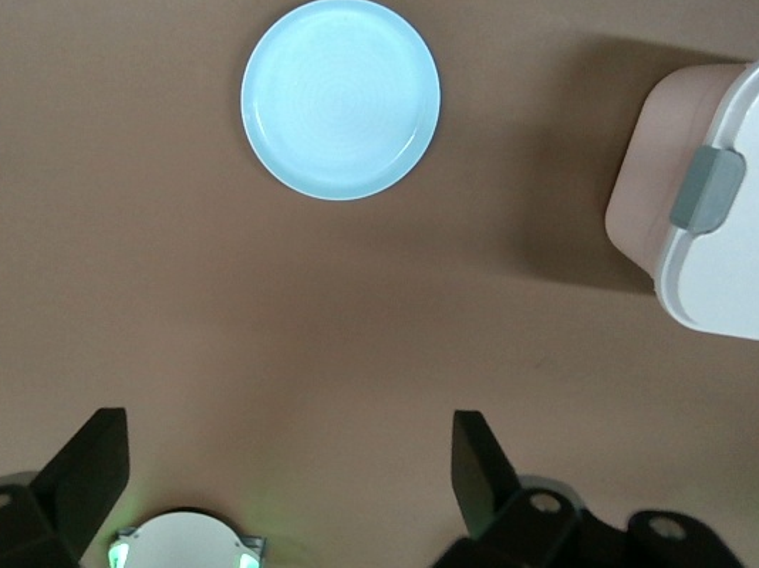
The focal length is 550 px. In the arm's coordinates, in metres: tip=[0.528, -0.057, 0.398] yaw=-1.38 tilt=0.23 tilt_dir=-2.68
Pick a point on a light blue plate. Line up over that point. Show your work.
Light blue plate: pixel (340, 91)
Going straight down, the gripper lands at: (287, 175)
Error right in the picture ≈ 0.053 m
Error up in the picture ≈ 0.078 m
Picture right, in the arm's axes = (cos(yaw), sin(yaw)) = (cos(-1.38), sin(-1.38)) = (0.190, -0.982)
Picture up, in the arm's axes = (-sin(yaw), cos(yaw)) = (0.982, 0.190)
Move = error right × picture right + error up × picture up = 0.053 × (0.190, -0.982) + 0.078 × (0.982, 0.190) = (0.087, -0.037) m
Goal = tip + move = (0.528, -0.057) + (0.087, -0.037) = (0.615, -0.094) m
Distance to move = √(0.087² + (-0.037)²) = 0.095 m
Already lined up (within 0.02 m)? 0.095 ≥ 0.02, so no
